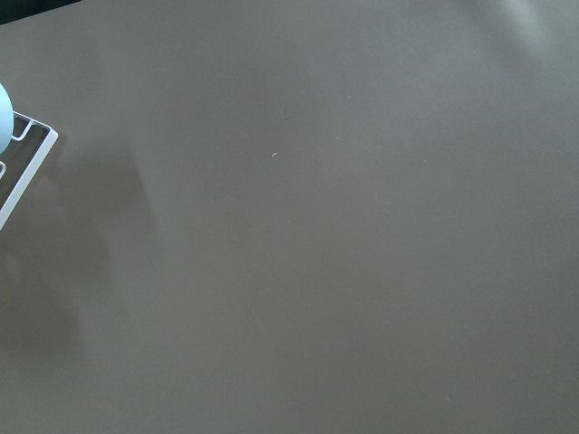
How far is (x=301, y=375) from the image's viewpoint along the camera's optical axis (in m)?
0.393

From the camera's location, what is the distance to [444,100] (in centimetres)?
46.9

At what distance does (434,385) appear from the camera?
0.392 metres

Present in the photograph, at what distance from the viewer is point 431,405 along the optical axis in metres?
0.387

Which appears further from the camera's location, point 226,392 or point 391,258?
point 391,258

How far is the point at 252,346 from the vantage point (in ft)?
1.310

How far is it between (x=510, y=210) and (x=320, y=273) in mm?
209

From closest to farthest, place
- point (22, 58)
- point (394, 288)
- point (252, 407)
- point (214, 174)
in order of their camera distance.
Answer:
point (252, 407), point (394, 288), point (214, 174), point (22, 58)

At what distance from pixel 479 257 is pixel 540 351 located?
0.338ft

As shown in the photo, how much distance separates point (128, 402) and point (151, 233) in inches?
6.28

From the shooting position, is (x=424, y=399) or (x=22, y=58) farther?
(x=22, y=58)

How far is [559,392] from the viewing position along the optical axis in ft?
1.282

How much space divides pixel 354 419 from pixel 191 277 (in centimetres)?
20.3

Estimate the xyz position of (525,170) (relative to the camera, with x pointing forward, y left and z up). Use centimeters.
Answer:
(44.8, -25.1, 5.2)

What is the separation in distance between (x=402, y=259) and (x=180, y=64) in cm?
32.4

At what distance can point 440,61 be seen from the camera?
0.481 meters

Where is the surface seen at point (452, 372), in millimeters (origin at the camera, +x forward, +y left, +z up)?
(395, -153, -144)

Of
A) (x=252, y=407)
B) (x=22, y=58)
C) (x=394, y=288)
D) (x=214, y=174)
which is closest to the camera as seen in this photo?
(x=252, y=407)

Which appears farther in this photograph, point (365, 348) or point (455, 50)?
point (455, 50)

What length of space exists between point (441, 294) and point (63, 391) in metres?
0.368

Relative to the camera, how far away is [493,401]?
15.29 inches

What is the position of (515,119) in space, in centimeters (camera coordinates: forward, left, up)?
(46.4, -24.9, 11.0)

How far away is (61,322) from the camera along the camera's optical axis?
0.403m
